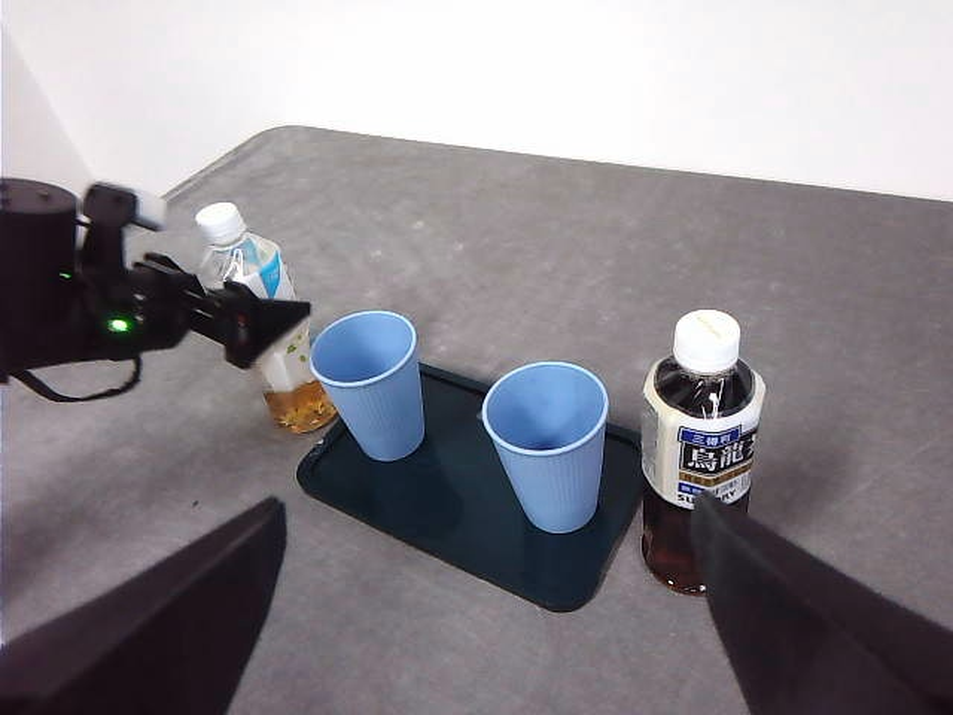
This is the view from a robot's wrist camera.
**Is it wrong to say that the cup sits left of the bottle at x=703, y=393 from the camera's point of view?**
no

**If this image were projected onto a thin screen and watched from in front of the screen, would the bottle at x=703, y=393 appear to the left or right of the cup?**
right

